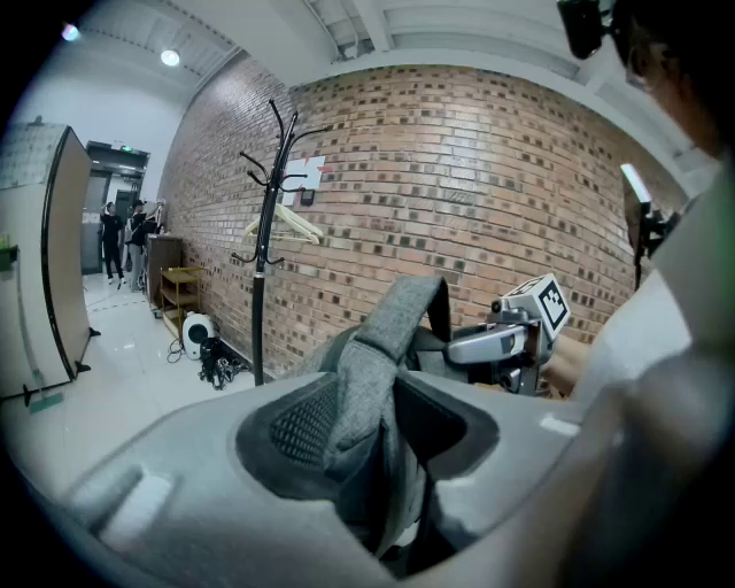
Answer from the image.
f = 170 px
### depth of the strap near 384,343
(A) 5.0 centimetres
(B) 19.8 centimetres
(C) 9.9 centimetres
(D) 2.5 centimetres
(C) 9.9 centimetres

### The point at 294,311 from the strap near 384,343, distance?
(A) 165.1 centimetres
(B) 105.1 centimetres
(B) 105.1 centimetres

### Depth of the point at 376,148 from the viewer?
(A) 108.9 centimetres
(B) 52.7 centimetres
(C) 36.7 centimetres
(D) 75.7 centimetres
(D) 75.7 centimetres

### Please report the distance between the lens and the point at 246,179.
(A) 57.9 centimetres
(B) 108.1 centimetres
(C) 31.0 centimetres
(B) 108.1 centimetres

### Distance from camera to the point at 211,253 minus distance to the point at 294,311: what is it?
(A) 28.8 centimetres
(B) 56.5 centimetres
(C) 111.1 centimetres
(A) 28.8 centimetres

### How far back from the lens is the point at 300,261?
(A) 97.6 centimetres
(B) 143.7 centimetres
(A) 97.6 centimetres

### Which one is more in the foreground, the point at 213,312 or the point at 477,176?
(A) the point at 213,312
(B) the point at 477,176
(B) the point at 477,176

